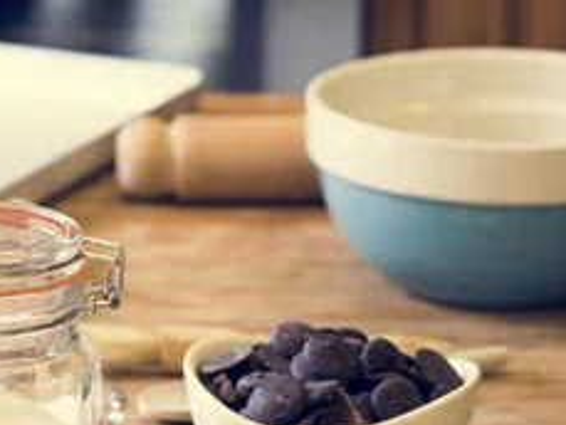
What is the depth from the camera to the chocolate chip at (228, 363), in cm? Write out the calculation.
Edge pixels: (198, 373), (252, 353)
Real size parallel to the image plane ~ 2.3 cm
Size in the image = sqrt((252 - 198)**2 + (373 - 353)**2) = 58 px
Focal length ~ 3470 px
Distance = focal length * real size / size in the image = 3470 * 2.3 / 58 = 137.6 cm
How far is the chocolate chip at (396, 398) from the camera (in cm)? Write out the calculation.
Edge pixels: (370, 410), (419, 391)
Real size parallel to the image plane ~ 2.0 cm
Size in the image = sqrt((419 - 370)**2 + (410 - 391)**2) = 53 px
Distance = focal length * real size / size in the image = 3470 * 2.0 / 53 = 130.9 cm
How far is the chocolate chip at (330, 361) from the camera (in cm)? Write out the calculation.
Edge pixels: (290, 364), (361, 364)
Real size parallel to the image plane ~ 2.8 cm
Size in the image = 361 - 290 = 71 px
Distance = focal length * real size / size in the image = 3470 * 2.8 / 71 = 136.8 cm
